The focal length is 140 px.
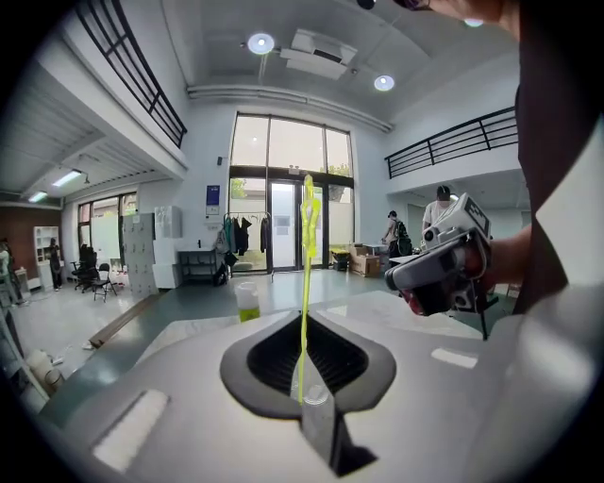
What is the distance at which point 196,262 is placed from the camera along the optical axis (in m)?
2.67

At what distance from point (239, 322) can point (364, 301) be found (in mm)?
630

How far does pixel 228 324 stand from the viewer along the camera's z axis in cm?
49.9

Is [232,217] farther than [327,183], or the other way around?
[327,183]

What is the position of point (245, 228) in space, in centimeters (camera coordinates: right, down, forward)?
(-119.5, -25.1, 296.9)

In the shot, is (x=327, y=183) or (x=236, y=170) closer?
(x=236, y=170)

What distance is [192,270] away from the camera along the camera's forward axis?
2.69 metres

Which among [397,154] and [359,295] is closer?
[359,295]

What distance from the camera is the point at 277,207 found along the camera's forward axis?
3561 mm

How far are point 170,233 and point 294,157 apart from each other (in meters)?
3.51

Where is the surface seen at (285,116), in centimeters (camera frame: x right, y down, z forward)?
(-44.8, -360.1, 334.9)

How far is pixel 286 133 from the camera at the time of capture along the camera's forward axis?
11.301ft

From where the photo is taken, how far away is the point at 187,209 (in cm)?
263.5

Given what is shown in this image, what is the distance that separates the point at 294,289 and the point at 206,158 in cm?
350.7

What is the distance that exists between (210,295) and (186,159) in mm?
2965

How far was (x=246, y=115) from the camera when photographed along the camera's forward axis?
10.122 ft

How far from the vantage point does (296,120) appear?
3.46 meters
